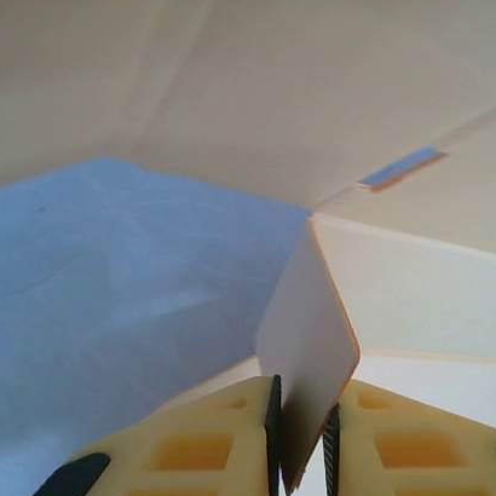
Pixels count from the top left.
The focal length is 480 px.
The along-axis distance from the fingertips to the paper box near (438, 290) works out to 2.1 inches.
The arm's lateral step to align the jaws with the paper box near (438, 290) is 1.7 inches right.
